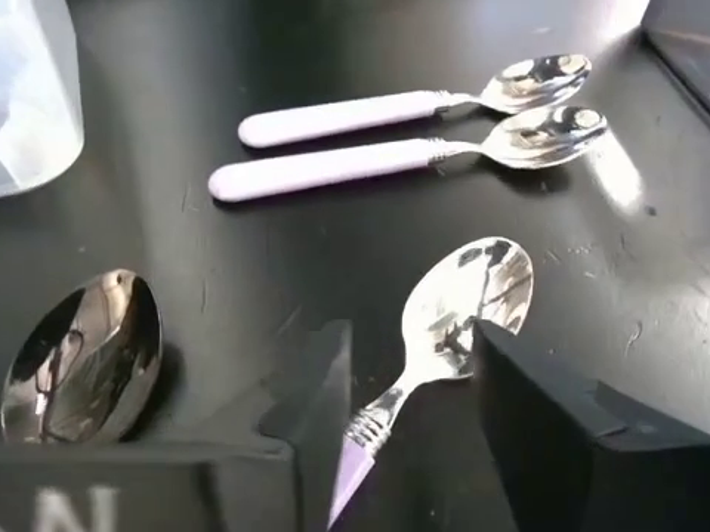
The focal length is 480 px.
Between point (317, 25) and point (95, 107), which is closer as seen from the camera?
point (95, 107)

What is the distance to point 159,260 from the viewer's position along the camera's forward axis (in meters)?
0.164

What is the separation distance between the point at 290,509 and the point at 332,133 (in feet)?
0.557

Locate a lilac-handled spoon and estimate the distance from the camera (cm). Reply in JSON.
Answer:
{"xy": [456, 314], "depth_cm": 15.0}

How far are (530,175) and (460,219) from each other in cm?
4.4

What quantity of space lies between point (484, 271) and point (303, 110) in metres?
0.106

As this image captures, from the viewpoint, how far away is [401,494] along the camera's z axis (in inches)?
4.98

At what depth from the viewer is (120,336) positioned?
0.124m

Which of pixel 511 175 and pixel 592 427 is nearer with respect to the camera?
pixel 592 427

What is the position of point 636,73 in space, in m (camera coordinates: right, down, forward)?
(0.156, -0.107, 0.257)

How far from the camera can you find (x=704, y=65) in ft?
0.771

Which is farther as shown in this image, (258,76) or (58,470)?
(258,76)

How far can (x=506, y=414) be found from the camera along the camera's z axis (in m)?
0.084

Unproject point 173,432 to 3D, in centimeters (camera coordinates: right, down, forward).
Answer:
(-4.9, 4.5, 13.2)

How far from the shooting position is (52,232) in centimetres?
16.8

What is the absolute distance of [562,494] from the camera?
66mm

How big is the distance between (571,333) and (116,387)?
0.137 meters

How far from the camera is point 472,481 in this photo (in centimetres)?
12.9
